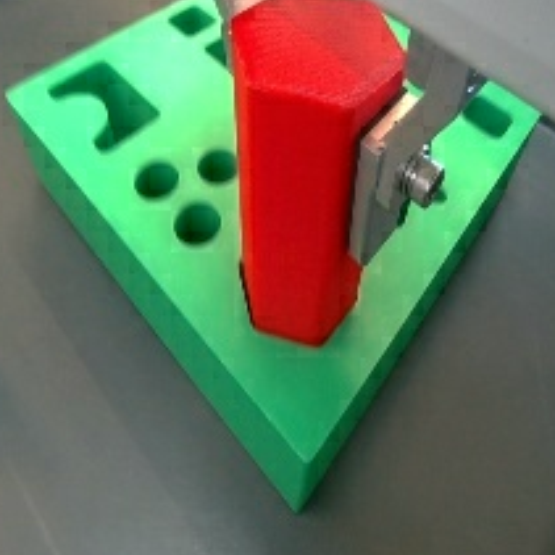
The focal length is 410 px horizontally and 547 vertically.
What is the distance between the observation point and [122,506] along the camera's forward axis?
18.6cm

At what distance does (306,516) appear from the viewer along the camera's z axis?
186 mm

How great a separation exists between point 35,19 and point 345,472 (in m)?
0.388

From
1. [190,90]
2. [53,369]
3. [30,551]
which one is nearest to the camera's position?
[30,551]

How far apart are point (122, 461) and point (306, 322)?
105 millimetres

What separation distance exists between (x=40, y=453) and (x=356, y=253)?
0.165 metres

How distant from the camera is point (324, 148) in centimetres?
11.2

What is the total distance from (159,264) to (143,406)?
0.058 m

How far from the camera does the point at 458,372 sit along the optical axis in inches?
8.78

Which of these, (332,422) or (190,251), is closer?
(332,422)

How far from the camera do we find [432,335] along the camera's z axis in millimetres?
234

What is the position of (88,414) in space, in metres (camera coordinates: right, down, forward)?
(-0.093, 0.051, 0.205)

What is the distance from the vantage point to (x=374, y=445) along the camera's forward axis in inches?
7.97

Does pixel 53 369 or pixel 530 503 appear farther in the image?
pixel 53 369

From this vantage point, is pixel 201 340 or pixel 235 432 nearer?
pixel 201 340

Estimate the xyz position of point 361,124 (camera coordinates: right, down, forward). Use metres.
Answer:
(0.023, -0.031, 0.111)

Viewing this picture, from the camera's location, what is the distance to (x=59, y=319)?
22.9 centimetres

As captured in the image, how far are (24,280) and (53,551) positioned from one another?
118mm

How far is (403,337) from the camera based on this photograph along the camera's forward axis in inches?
7.87

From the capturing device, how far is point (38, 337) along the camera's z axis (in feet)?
0.732

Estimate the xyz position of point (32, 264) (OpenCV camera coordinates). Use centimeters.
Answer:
(-14.4, -0.6, 24.5)

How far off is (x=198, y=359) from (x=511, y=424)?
0.163 metres

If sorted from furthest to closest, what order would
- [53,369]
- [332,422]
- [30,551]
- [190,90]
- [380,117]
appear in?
[190,90] → [53,369] → [30,551] → [332,422] → [380,117]
